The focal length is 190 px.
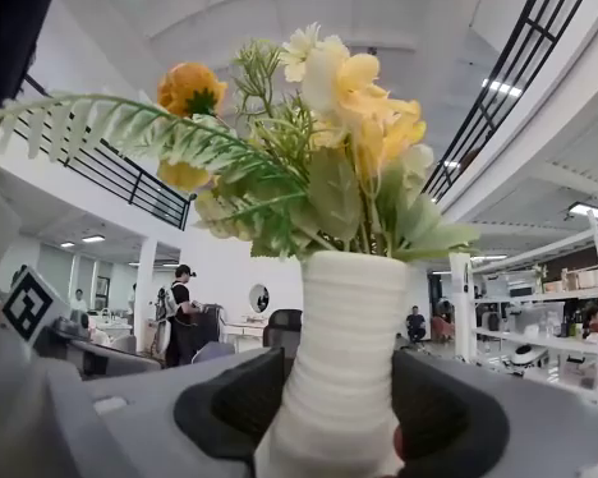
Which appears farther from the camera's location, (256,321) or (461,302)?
(256,321)

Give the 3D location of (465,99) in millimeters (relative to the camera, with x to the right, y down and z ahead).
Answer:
(3934, -3699, 3238)

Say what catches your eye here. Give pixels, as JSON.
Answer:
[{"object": "potted flower", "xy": [337, 370]}]

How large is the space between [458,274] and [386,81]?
4564mm

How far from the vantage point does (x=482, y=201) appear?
1721mm

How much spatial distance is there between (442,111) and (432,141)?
104.7 cm

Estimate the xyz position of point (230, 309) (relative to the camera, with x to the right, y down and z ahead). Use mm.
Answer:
(-1419, 1404, 3766)

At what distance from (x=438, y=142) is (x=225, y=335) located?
7.494m

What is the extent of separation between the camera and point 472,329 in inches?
73.55

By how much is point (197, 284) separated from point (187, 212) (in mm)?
1938

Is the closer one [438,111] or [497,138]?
[497,138]

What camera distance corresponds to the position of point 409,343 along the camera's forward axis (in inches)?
168.94

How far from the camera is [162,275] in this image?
6.299 m

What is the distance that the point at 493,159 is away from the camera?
1396 millimetres

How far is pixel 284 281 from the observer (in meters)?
3.674

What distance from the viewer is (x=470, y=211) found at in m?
1.990

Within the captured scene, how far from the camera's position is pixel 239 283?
3.887 meters

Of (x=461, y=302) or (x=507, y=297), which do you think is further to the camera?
(x=461, y=302)
